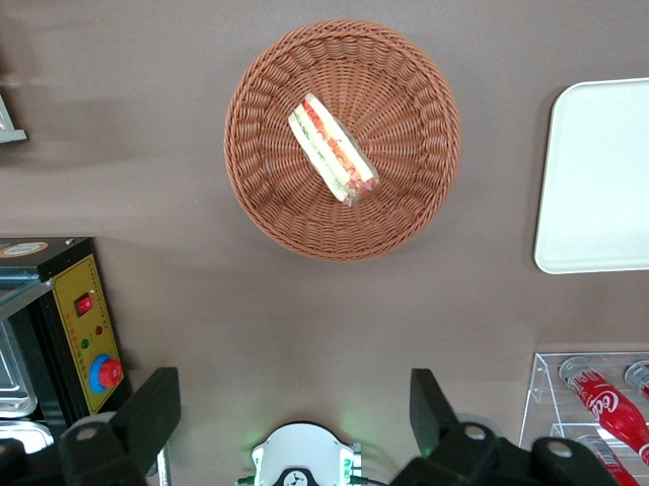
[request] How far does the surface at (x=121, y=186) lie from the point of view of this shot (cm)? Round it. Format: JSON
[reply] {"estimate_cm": 57}
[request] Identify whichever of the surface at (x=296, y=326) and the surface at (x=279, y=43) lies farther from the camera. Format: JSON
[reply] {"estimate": "surface at (x=296, y=326)"}
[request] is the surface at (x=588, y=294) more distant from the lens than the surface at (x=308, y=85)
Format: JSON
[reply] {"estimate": true}
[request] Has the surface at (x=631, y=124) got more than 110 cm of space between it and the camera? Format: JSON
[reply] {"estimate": false}
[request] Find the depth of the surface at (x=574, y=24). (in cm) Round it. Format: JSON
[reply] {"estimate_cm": 48}
